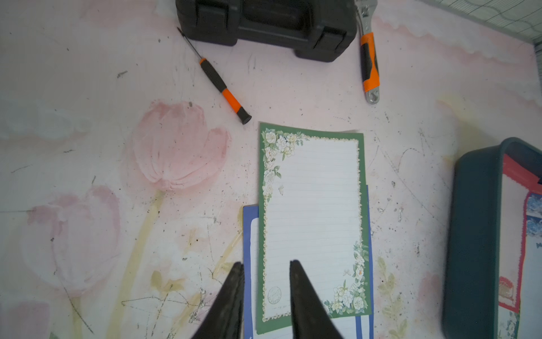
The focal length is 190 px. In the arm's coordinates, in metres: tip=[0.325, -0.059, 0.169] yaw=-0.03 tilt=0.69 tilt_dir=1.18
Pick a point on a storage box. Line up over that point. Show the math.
Storage box: at (475, 234)
Going straight down, the gripper lands at: (233, 229)
Offset right in the image ≈ 0.376 m
Offset up in the image ≈ -0.019 m
Image right, in the arm's axes = (cos(yaw), sin(yaw)) = (cos(-0.03), sin(-0.03)) = (1.000, -0.030)
Image up, in the arm's axes = (-sin(yaw), cos(yaw)) = (0.030, 1.000)
Move = offset right × image right + offset up × image up = 0.376 × (1.000, -0.030) + (-0.019) × (0.030, 1.000) = (0.375, -0.030) m
New position = tip + move = (0.325, -0.059) + (0.375, -0.030) = (0.700, -0.089) m
Length of the move = √(0.375² + (-0.030)²) = 0.376 m
Already lined up (within 0.02 m)? 0.376 ≥ 0.02, so no
